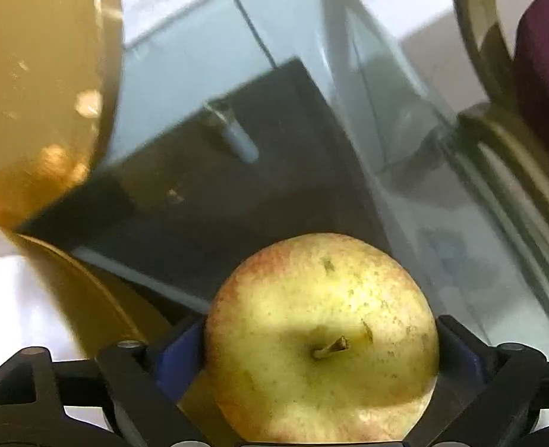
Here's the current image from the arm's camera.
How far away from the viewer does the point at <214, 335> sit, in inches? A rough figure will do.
5 inches
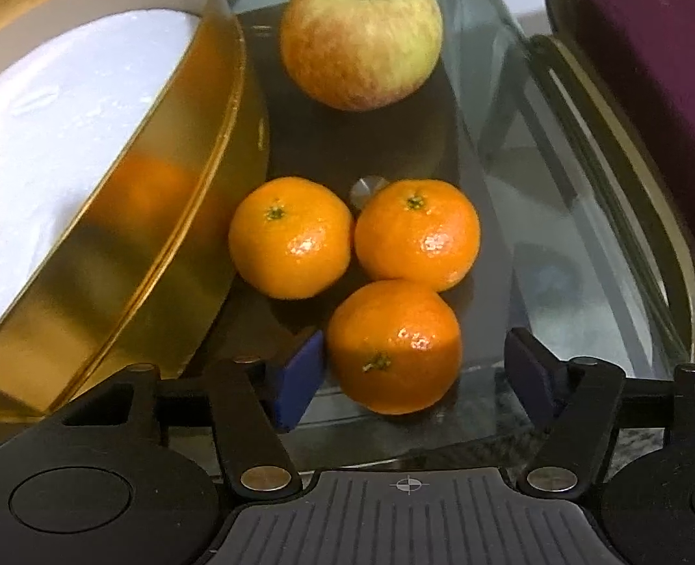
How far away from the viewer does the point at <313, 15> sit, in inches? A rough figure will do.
7 inches
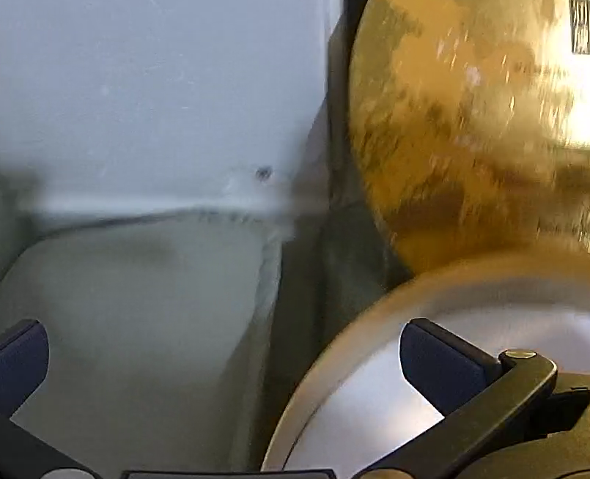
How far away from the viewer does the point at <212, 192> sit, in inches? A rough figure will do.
20 inches
